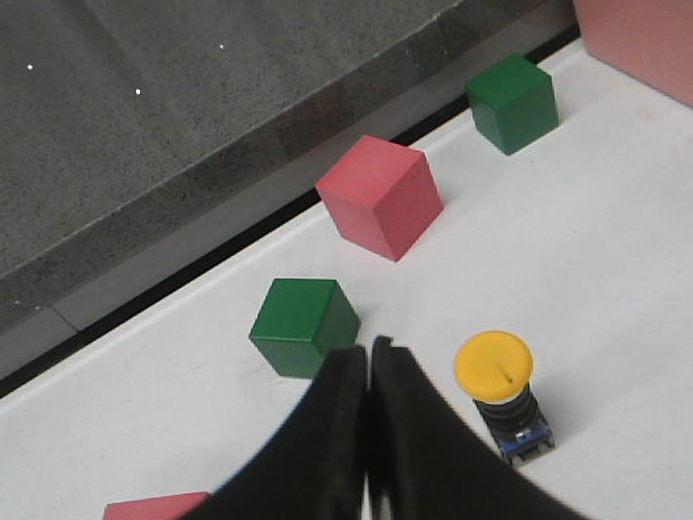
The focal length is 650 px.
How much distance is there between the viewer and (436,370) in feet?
1.35

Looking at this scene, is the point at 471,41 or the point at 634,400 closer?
the point at 634,400

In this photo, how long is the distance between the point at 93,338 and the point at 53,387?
47mm

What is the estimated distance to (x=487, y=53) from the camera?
535 mm

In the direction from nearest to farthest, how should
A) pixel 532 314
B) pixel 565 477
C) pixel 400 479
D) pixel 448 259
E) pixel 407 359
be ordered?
pixel 400 479
pixel 407 359
pixel 565 477
pixel 532 314
pixel 448 259

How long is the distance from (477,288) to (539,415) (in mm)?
120

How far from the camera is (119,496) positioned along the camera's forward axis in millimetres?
438

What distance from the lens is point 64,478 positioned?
1.524 ft

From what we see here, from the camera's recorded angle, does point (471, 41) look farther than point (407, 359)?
Yes

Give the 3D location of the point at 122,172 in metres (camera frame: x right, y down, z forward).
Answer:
(-0.177, -0.069, 0.517)

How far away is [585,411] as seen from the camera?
0.36 metres

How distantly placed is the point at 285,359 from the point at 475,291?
0.14m

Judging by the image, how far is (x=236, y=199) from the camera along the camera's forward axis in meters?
0.52

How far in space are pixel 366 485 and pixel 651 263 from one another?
349 millimetres

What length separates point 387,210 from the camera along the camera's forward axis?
45.1 centimetres

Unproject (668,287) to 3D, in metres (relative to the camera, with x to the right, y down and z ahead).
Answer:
(0.193, 0.016, 0.386)

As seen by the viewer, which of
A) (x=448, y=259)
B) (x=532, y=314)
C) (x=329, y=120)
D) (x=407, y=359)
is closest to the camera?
(x=407, y=359)

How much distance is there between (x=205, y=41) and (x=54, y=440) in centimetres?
37.8

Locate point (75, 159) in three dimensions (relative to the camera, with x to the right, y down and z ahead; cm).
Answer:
(-23.1, -8.7, 56.2)

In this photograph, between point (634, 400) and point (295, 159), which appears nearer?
point (634, 400)

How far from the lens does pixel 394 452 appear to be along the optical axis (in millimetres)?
85

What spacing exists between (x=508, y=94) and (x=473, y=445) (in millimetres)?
433

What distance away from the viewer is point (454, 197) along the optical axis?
50.2 centimetres
